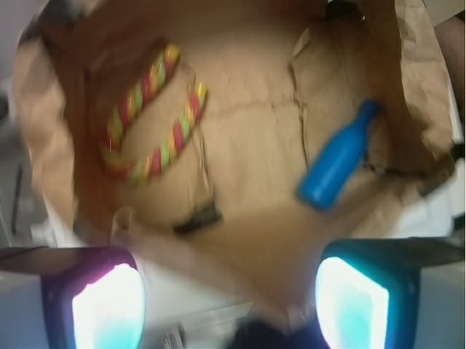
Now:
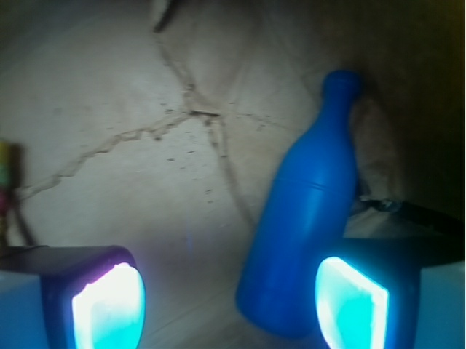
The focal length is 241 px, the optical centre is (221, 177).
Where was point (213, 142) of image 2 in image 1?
[300, 117]
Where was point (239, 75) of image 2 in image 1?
[322, 89]
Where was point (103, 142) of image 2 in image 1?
[248, 102]
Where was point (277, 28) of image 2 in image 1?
[348, 71]
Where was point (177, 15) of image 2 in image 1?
[302, 52]
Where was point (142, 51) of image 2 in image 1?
[279, 63]
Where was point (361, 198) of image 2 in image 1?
[364, 162]
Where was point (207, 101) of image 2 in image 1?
[303, 96]
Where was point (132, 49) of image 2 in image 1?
[274, 60]
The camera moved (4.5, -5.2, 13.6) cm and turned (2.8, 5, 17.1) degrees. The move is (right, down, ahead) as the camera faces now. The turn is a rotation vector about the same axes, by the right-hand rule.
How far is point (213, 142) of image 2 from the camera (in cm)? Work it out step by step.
In image 1: (300, 117)
Lens distortion: small
With the camera's turn undone = (300, 117) rotated by (-2.8, -5, -17.1) degrees = (258, 114)
Disparity in x = 258 − 213 = 45 px
Pixels from centre = 258 − 221 = 37 px
Depth = (focal length × move right − pixels from centre × move ahead) ÷ disparity = (241 × 4.5 − 37 × 13.6) ÷ 45 = (1084.5 − 503.2) ÷ 45 = 581.3 ÷ 45 = 12.9 cm
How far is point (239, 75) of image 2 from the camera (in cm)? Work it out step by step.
In image 1: (322, 89)
Lens distortion: small
With the camera's turn undone = (322, 89) rotated by (-2.8, -5, -17.1) degrees = (270, 83)
Disparity in x = 270 − 239 = 31 px
Pixels from centre = 270 − 221 = 49 px
Depth = (focal length × move right − pixels from centre × move ahead) ÷ disparity = (241 × 4.5 − 49 × 13.6) ÷ 31 = (1084.5 − 666.4) ÷ 31 = 418.1 ÷ 31 = 13.5 cm
